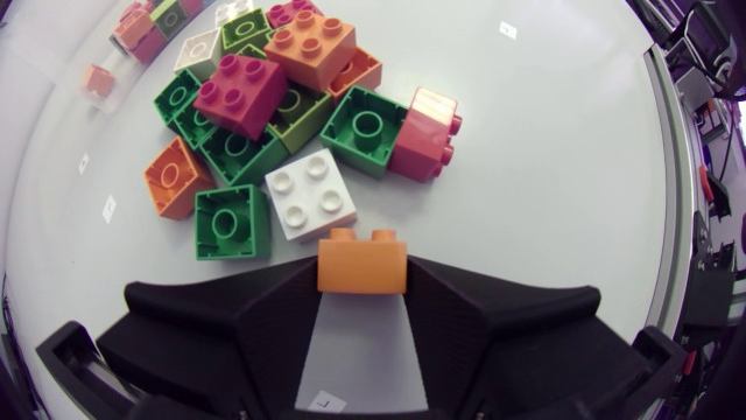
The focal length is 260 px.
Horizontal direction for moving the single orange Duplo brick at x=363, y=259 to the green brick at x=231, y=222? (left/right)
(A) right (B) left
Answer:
(B)
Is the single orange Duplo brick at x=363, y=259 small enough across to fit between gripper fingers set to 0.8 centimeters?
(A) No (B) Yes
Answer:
(A)
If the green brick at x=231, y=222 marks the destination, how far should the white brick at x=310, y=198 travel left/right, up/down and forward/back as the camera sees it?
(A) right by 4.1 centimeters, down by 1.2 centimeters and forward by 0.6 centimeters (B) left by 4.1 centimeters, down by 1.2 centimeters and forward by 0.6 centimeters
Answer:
(B)
